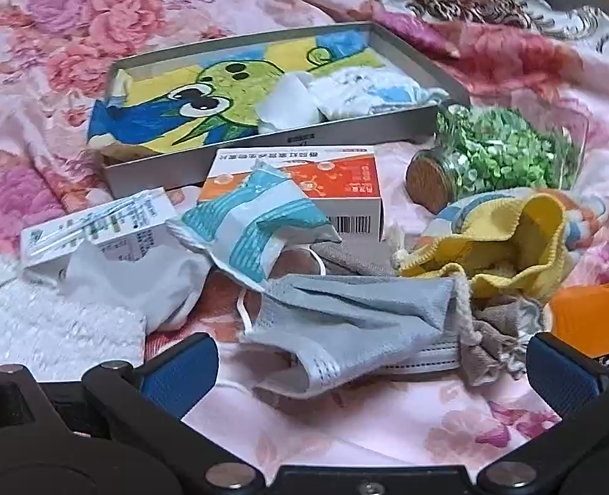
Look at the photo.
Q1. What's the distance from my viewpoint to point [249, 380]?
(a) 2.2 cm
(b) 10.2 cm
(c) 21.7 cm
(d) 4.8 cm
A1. (c) 21.7 cm

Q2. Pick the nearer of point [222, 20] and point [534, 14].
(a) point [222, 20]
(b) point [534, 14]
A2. (b) point [534, 14]

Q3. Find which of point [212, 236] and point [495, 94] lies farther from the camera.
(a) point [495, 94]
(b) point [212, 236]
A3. (a) point [495, 94]

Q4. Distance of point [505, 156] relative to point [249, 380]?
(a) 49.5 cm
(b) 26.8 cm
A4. (b) 26.8 cm

